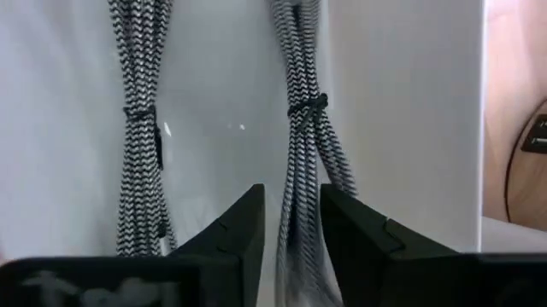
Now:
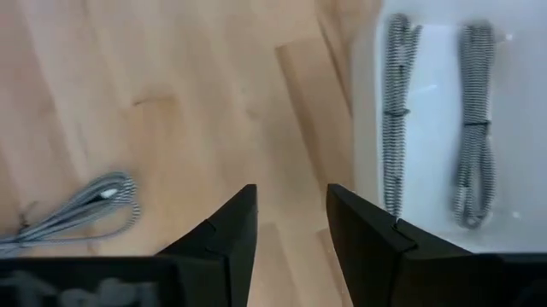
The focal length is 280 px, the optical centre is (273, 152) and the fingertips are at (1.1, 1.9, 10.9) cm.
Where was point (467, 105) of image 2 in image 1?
[294, 79]
